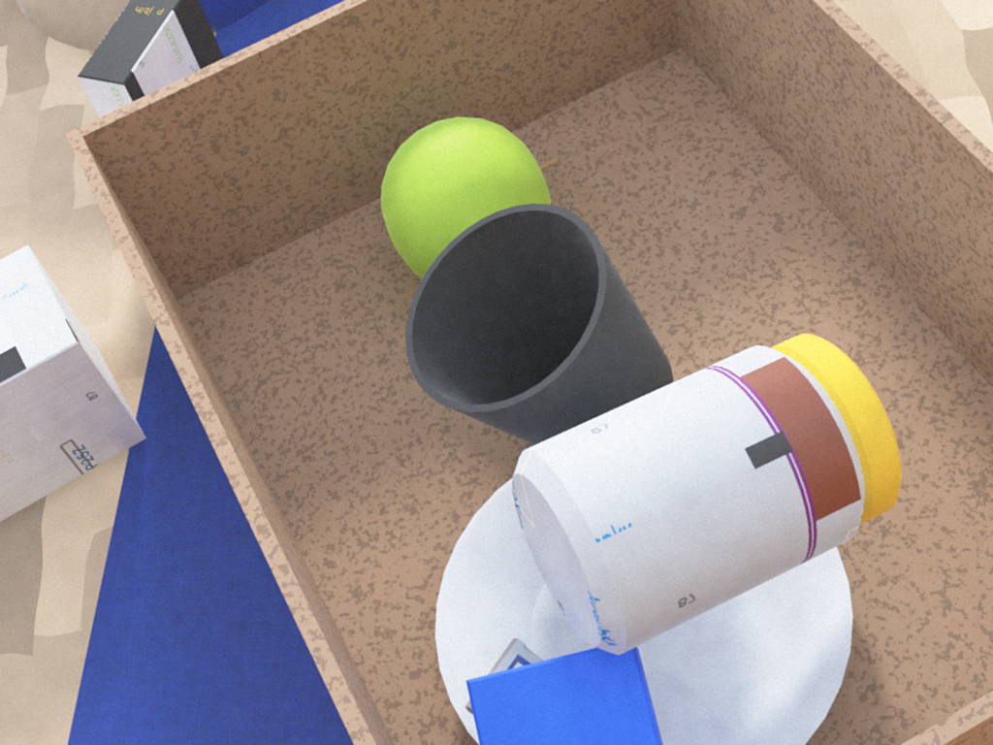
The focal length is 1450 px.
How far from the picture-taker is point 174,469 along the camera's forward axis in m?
0.66

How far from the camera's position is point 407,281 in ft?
2.29

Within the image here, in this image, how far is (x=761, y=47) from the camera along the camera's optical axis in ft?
2.17

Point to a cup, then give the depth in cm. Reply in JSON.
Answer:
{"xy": [528, 325], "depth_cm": 60.2}

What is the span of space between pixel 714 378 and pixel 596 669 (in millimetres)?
107

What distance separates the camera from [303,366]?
679 millimetres

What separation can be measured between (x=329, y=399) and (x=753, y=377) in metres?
0.24

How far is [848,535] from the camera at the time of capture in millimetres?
494

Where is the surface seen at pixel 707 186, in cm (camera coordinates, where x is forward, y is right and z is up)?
(69.9, 10.1, 8.9)

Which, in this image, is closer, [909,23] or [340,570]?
[340,570]

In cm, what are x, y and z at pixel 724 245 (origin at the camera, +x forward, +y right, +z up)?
(67.8, 10.6, 5.9)

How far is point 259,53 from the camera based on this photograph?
631mm

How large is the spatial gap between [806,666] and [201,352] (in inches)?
12.23

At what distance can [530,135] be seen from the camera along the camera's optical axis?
73.7 cm

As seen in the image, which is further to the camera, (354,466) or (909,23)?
(909,23)

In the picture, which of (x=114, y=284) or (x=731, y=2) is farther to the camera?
(x=114, y=284)

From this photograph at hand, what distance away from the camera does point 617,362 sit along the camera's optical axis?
1.758 ft

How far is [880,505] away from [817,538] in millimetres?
28
